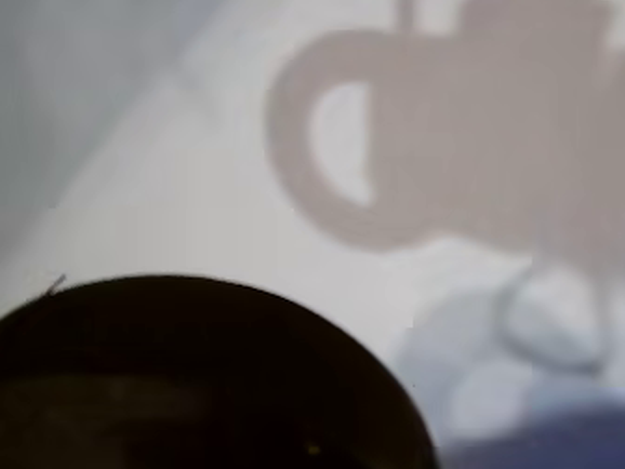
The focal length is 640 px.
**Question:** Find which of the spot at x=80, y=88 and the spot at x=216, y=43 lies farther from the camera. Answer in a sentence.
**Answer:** The more distant is the spot at x=80, y=88.

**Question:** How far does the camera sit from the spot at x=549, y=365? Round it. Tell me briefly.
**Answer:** Maybe 20cm.

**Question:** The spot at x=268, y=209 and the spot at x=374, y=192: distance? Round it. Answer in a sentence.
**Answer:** It's about 5cm.

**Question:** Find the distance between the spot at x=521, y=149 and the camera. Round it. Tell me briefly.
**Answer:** Depth: 17cm.

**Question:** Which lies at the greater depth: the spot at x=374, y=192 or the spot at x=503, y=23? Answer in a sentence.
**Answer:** The farther one is the spot at x=374, y=192.

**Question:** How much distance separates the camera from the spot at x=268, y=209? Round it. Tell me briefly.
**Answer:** Depth: 24cm.

